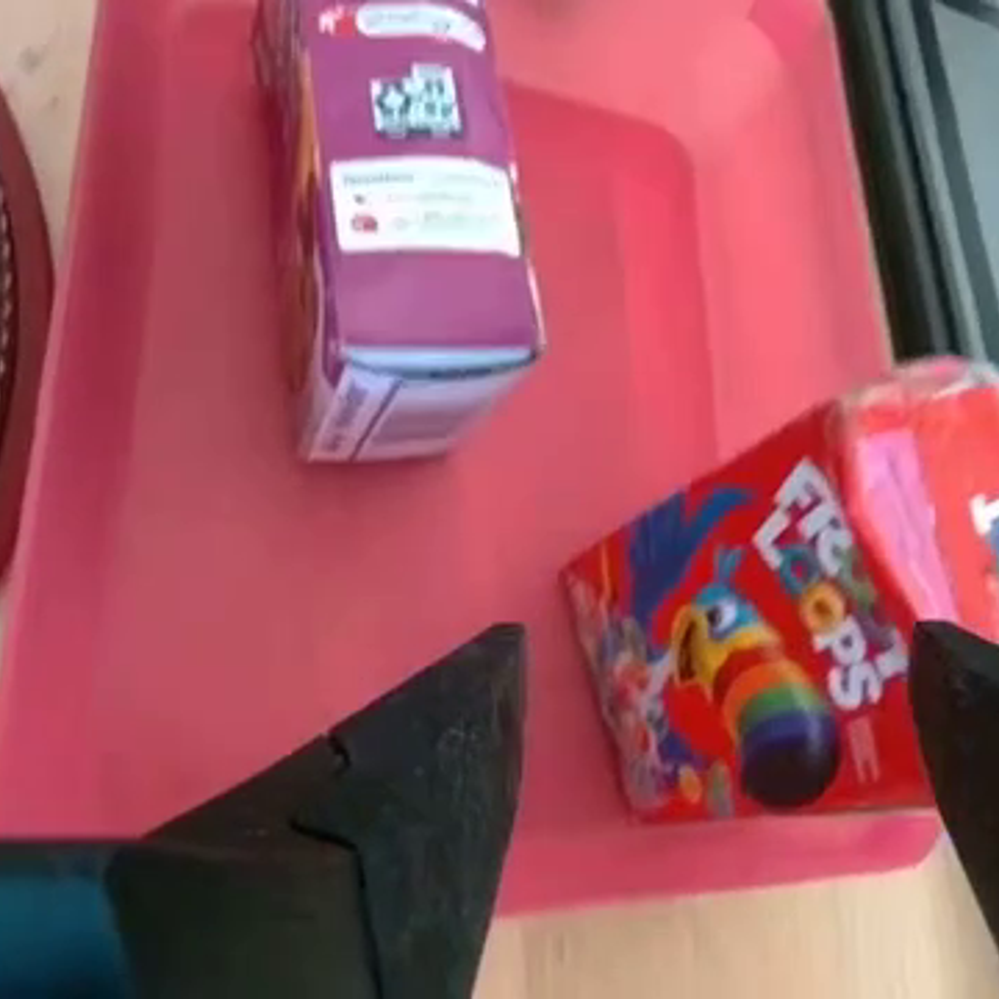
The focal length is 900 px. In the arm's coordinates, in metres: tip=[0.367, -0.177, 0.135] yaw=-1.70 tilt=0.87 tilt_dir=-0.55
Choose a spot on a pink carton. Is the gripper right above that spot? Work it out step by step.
Pink carton: at (403, 226)
Spot straight below the gripper: (428, 775)
Offset right in the image ≈ -0.036 m
Offset up in the image ≈ 0.090 m
Image right, in the arm's axes = (cos(yaw), sin(yaw)) = (cos(-1.70), sin(-1.70)) = (-0.129, -0.992)
Image up, in the arm's axes = (-sin(yaw), cos(yaw)) = (0.992, -0.129)
Move = offset right * image right + offset up * image up = -0.036 * (-0.129, -0.992) + 0.090 * (0.992, -0.129) = (0.094, 0.024) m
New position = tip + move = (0.367, -0.177) + (0.094, 0.024) = (0.461, -0.153) m
Distance to move = sqrt(0.094^2 + 0.024^2) = 0.097 m
Lined up (within 0.02 m)? 0.097 >= 0.02, so no
